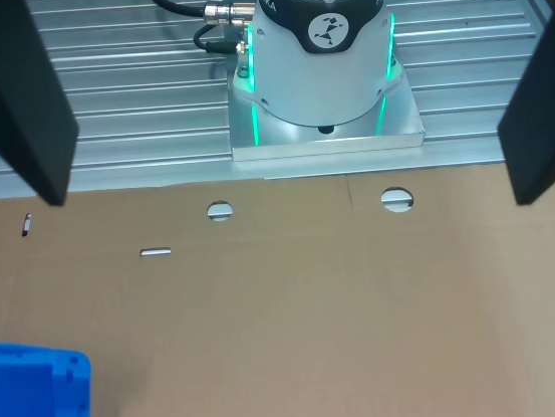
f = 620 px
From the viewpoint of this shot, is the spot at (173, 7) under 100 cm away? Return a boolean.

True

Camera distance of the spot at (98, 143)? A rough figure will do. Use a full sentence.

The z-distance from the camera to the spot at (98, 143) is 65 cm.

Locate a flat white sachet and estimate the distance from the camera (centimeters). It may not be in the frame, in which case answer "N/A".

N/A

Does the spot at (269, 272) lie farther from the camera than the blue bin at (16, 392)? Return a boolean. It may not be in the frame, in which case answer "N/A".

True

